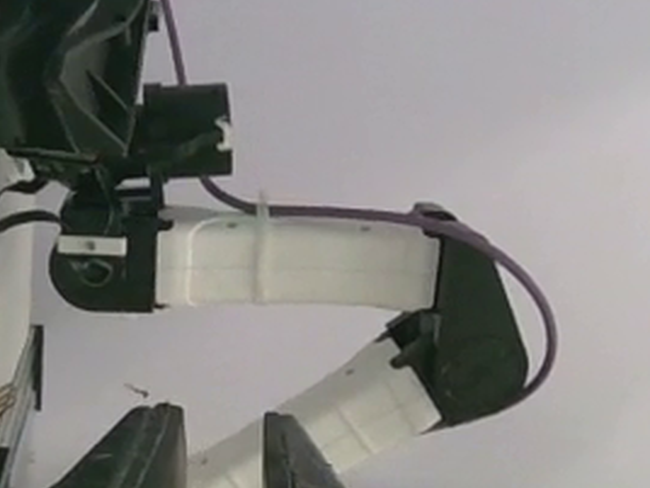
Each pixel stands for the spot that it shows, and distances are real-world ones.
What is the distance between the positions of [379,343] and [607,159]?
16.88 inches

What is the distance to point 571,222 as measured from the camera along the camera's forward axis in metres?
0.967

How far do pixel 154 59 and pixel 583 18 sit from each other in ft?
1.293

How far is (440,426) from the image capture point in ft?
2.013

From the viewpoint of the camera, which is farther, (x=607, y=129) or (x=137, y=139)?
(x=607, y=129)

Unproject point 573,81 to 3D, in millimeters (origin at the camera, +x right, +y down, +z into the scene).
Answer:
(230, -151, 916)

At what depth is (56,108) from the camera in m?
0.443

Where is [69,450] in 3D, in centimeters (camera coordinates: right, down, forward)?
(-27.2, 21.7, 96.4)

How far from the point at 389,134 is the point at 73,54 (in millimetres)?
488

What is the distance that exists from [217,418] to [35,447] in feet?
0.638

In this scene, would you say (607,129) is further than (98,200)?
Yes

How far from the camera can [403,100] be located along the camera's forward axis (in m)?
0.896

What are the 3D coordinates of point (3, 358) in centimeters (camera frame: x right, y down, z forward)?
(-24.2, 8.5, 68.4)

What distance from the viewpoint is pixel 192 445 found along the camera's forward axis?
98.3 cm

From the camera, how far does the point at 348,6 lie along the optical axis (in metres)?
0.860

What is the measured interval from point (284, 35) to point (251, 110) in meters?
0.074

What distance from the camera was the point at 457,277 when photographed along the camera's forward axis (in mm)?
580

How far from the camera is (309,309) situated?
3.122 ft

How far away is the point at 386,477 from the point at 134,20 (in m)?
0.687

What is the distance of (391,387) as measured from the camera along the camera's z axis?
60.8 cm
